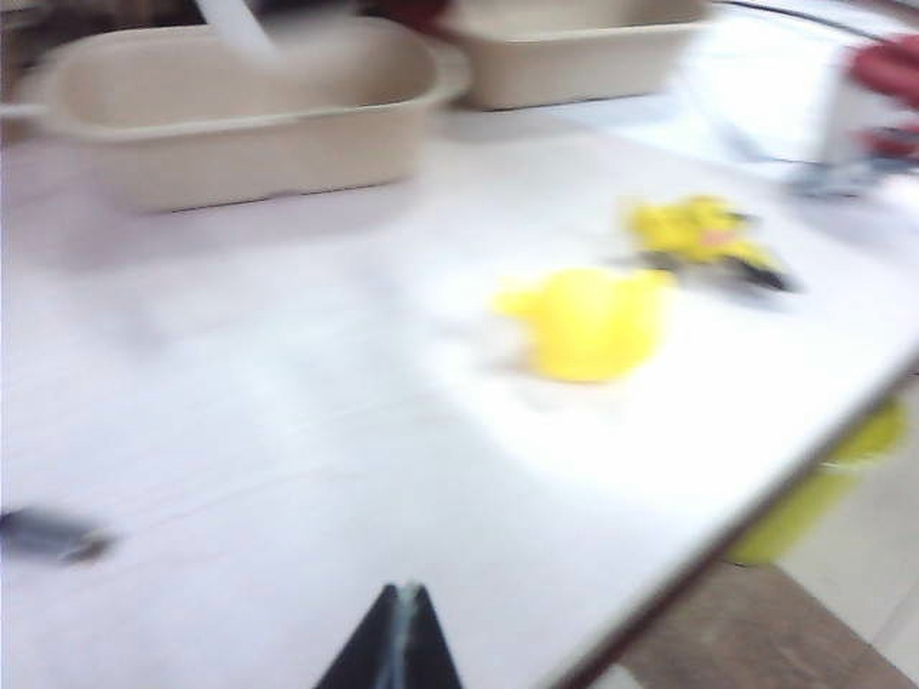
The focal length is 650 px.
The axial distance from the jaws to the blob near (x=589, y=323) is fourteen centimetres.
